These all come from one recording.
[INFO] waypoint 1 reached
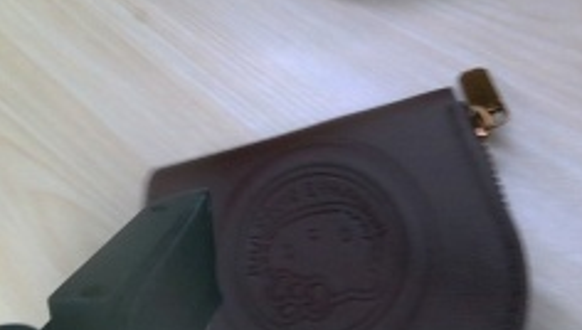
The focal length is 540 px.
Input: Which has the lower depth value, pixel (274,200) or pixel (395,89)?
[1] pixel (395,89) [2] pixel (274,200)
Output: [2]
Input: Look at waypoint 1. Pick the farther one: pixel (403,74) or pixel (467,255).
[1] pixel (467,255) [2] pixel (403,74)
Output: [2]
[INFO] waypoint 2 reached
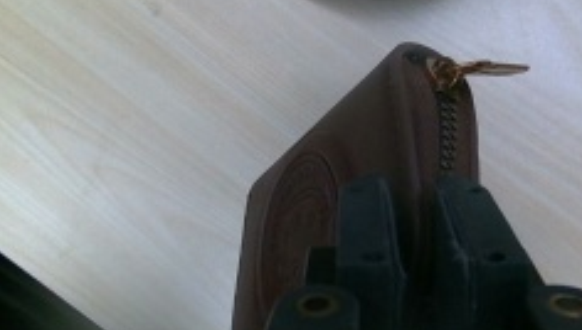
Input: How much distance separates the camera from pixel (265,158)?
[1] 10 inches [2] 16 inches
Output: [1]
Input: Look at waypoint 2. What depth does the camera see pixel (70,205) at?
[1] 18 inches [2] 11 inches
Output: [2]
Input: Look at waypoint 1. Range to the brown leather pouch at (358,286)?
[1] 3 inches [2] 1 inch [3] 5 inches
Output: [3]
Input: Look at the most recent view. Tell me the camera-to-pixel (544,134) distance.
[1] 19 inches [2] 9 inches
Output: [2]
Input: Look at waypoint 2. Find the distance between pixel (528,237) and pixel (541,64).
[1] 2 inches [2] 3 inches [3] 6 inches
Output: [2]
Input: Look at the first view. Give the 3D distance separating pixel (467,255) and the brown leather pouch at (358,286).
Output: 1 inch
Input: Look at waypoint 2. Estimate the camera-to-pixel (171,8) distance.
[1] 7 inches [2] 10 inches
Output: [2]
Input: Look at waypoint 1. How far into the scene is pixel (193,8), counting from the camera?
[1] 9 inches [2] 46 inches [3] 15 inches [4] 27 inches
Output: [1]
